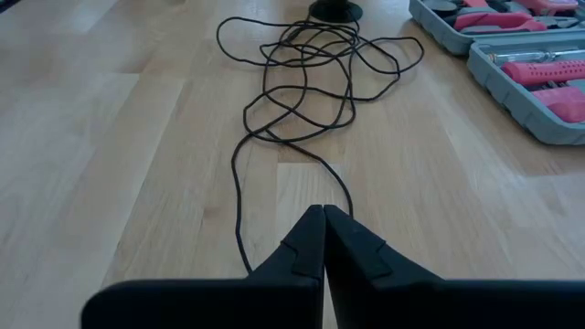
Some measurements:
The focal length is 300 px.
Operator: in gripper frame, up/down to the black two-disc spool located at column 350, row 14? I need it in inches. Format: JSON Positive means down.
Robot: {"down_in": -4.0}
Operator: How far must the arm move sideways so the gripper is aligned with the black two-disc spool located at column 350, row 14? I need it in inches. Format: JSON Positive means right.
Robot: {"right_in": 2.3}
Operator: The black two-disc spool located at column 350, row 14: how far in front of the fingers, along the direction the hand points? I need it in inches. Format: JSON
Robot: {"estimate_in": 12.1}
